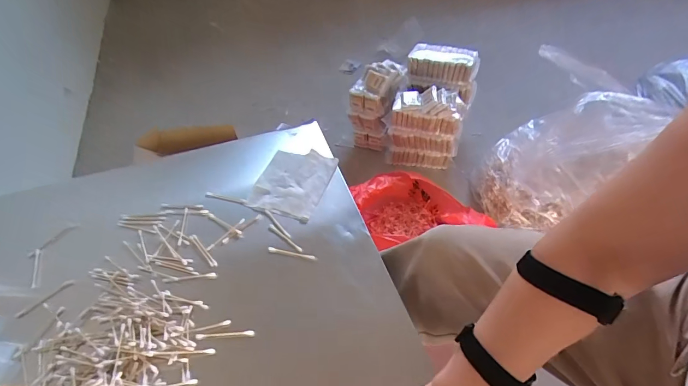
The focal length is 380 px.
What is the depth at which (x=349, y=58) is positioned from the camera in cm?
155.5

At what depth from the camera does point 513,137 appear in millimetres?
1093

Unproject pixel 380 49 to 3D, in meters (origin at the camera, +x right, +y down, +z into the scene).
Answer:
(0.154, -0.606, 1.599)

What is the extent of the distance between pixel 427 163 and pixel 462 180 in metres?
0.12

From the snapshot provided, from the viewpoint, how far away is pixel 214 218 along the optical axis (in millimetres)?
597

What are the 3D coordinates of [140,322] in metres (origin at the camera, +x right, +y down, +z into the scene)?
(-0.258, 0.165, 0.480)

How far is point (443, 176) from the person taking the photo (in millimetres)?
1239

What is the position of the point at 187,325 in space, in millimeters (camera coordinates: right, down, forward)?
(-201, 169, 483)

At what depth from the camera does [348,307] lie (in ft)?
1.69

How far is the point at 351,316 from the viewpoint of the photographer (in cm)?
50.4

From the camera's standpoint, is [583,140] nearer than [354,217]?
No

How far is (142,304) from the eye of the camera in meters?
0.49

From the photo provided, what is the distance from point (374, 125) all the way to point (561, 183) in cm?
57.0

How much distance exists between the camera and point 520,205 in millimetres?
1019

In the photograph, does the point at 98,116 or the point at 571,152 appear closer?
the point at 571,152

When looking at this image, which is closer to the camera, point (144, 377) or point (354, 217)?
point (144, 377)

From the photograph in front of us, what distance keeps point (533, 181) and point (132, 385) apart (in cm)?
102.3

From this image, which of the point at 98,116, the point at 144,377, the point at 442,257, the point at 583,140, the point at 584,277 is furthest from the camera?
the point at 98,116

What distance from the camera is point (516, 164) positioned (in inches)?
42.27

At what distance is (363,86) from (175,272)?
83.2cm

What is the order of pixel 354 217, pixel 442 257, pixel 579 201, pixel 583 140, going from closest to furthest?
pixel 442 257
pixel 354 217
pixel 583 140
pixel 579 201

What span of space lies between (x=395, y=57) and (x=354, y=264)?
1.37 metres

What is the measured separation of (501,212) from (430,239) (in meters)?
0.62
